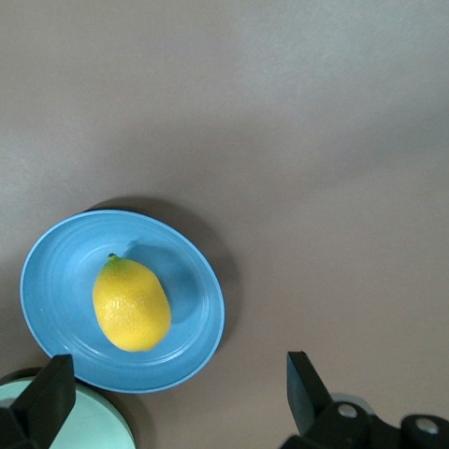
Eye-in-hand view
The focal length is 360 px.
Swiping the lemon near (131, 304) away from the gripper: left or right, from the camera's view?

left

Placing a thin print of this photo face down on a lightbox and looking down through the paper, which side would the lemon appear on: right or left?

right

